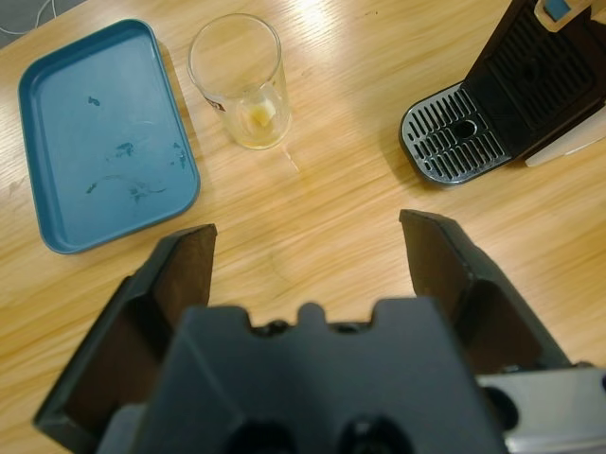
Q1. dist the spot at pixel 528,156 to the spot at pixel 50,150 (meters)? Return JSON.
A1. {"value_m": 0.471}

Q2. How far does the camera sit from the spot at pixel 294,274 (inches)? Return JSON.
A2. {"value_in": 10.3}

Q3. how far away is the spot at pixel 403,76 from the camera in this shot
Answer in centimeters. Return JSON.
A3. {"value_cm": 28.0}

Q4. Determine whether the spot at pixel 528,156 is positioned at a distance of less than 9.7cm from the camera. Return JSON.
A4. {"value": false}

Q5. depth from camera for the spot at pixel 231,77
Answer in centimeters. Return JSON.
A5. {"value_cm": 26.2}

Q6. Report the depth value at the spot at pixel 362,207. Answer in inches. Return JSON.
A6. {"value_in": 10.4}

